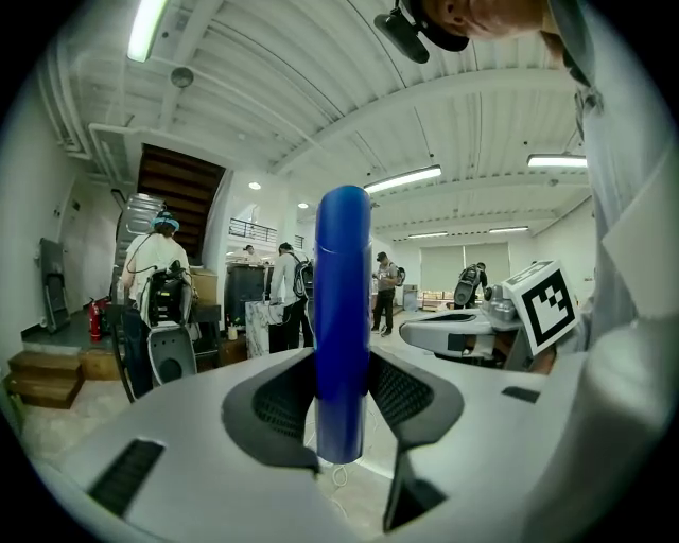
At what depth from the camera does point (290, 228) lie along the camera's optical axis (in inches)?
97.10

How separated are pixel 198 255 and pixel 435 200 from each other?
199.21 inches

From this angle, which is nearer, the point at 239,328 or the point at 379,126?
the point at 379,126

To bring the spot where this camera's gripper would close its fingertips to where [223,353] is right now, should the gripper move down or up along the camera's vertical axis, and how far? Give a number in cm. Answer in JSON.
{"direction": "down", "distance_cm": 93.5}

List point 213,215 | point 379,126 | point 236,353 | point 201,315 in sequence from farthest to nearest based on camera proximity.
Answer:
point 213,215 > point 236,353 > point 379,126 > point 201,315

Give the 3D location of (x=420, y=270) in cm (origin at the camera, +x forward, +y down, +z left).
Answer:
(520.6, -2.9, -283.5)

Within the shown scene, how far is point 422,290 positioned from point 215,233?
590.9 centimetres

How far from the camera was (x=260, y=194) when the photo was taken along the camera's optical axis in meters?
2.59

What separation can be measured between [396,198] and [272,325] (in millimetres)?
3043

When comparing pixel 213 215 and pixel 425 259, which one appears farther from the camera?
pixel 425 259

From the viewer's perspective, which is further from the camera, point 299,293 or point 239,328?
point 239,328

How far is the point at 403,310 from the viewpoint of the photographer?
5.62 meters

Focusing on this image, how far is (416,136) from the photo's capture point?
59.76 inches

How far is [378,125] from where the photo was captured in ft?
4.76

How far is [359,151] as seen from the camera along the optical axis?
1906 mm

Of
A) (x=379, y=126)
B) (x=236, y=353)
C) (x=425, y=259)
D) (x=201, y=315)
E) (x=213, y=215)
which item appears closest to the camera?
(x=201, y=315)

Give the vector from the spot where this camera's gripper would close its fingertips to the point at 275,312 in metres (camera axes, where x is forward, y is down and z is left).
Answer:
(1.515, 0.382, 0.688)

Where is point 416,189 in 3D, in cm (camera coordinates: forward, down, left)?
(266.7, -156.5, -146.6)

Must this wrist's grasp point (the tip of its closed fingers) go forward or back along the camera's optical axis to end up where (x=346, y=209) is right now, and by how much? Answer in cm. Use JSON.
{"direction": "back", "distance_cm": 3.8}

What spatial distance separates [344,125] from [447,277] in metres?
5.30

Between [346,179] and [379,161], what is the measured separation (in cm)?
69.5

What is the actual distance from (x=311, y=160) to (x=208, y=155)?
144.7 centimetres

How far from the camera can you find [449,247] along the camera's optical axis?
15.633 feet

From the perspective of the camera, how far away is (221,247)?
71.02 inches

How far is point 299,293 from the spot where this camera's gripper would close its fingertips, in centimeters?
152.0

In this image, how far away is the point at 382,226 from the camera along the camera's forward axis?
4885mm

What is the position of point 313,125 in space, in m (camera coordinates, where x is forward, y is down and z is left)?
(1.484, -1.719, 0.297)
